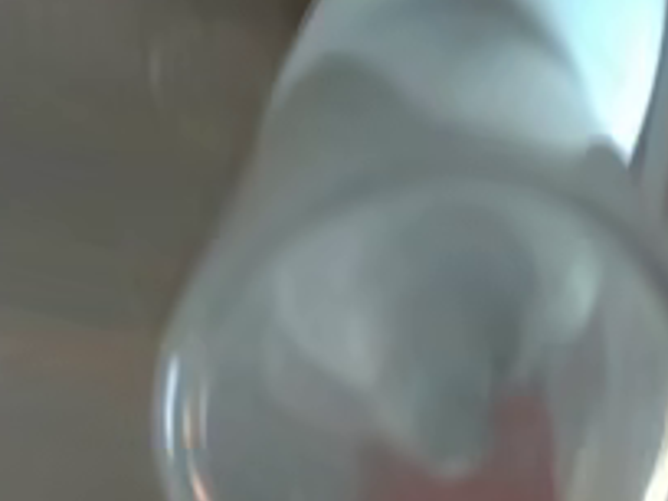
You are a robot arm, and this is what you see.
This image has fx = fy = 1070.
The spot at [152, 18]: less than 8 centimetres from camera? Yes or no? no
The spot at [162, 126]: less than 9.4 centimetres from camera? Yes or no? no
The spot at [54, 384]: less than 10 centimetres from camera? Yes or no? no
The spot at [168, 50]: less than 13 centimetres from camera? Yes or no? no
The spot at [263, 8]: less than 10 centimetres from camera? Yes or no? no
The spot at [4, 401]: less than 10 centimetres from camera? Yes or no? no
